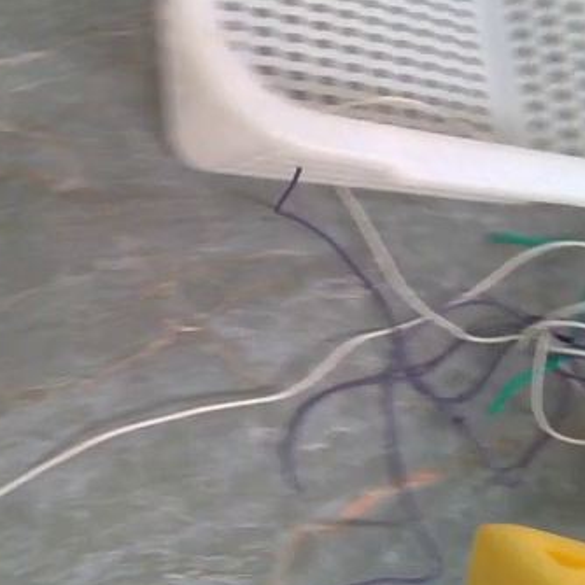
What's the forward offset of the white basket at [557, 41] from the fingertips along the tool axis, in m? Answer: 0.301 m
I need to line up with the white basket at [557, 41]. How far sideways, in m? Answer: 0.167 m right
